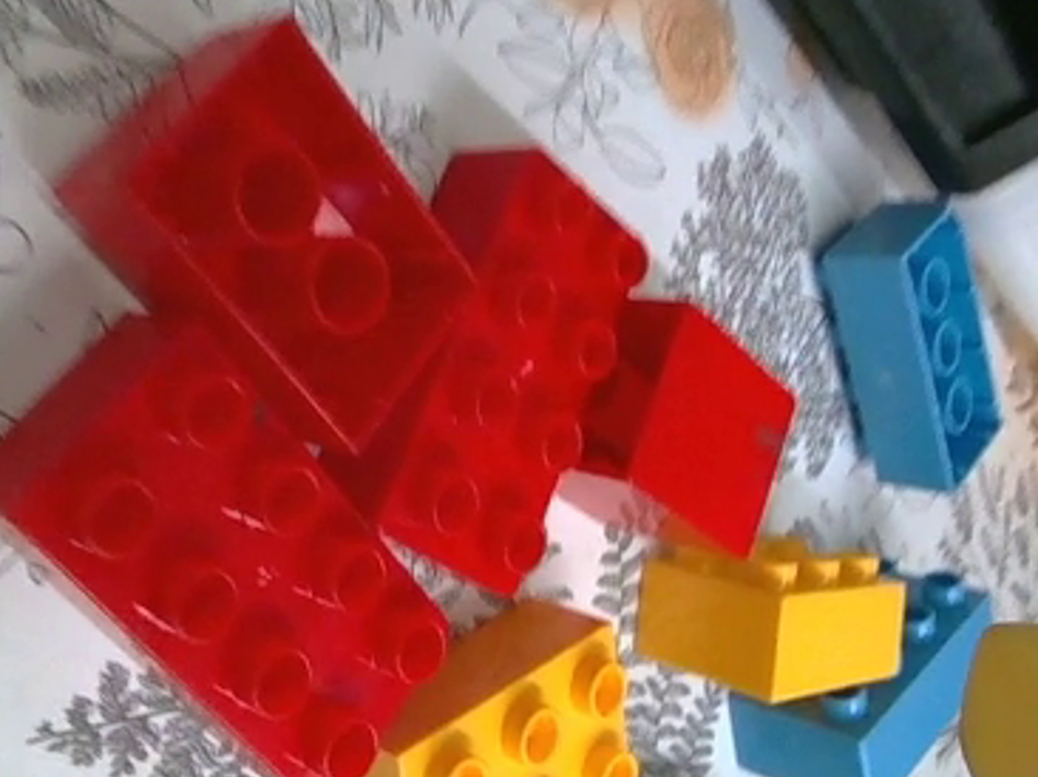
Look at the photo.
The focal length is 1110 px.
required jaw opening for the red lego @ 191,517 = 30 mm
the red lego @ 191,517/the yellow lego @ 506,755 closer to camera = the red lego
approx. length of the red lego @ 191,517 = 64 mm
